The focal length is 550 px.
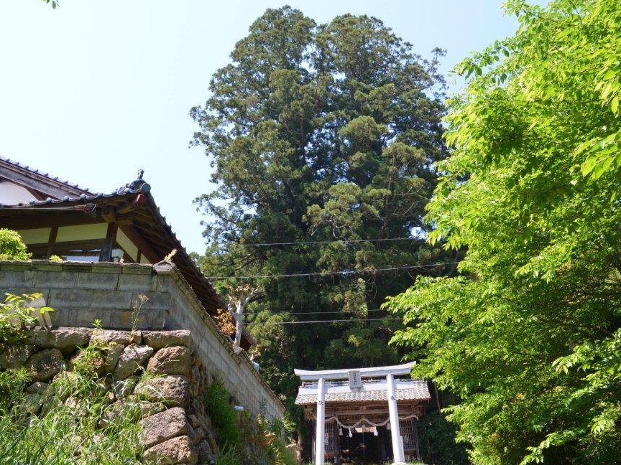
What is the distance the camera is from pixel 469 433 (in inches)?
366

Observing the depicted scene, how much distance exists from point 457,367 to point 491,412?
1136mm

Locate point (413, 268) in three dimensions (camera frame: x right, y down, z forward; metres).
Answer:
(4.78, 1.65, 25.17)

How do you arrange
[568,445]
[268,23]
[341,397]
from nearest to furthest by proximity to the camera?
[568,445]
[341,397]
[268,23]

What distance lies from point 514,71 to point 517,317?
11.1ft

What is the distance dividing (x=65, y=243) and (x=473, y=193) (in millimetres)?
7018

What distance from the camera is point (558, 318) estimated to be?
24.8 ft

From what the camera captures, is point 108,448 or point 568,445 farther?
point 568,445

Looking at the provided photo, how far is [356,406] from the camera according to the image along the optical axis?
2171 centimetres

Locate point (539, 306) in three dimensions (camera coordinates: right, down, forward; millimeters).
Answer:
(3067, 996, 7245)

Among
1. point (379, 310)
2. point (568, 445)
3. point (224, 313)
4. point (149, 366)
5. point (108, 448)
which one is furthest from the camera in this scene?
point (379, 310)

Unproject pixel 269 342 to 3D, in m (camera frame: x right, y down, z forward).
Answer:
(-1.81, 4.84, 24.02)

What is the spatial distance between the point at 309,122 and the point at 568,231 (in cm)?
2535

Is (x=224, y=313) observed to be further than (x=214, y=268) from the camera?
No

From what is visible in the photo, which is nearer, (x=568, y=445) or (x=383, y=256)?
(x=568, y=445)

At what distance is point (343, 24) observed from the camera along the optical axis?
1364 inches

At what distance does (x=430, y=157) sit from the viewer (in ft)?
95.6

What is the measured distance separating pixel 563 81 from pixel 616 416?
13.4ft

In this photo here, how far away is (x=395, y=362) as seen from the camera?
2388 centimetres

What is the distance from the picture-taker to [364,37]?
34318 mm

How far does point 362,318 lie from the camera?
24545 mm

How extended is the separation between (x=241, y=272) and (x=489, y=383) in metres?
19.9

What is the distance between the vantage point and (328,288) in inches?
1016
